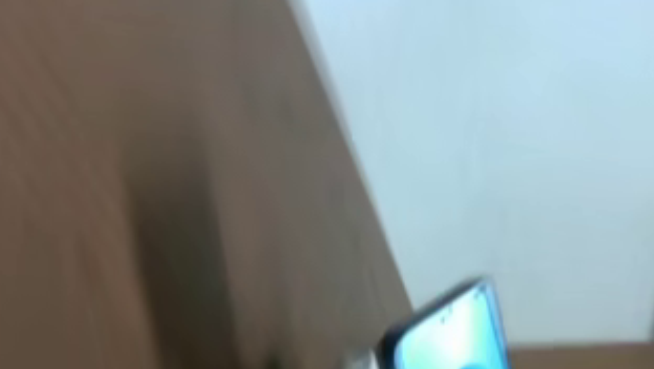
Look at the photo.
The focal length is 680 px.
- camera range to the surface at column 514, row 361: 1077 millimeters
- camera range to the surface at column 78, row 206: 306 millimeters
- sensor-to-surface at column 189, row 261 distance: 398 millimeters
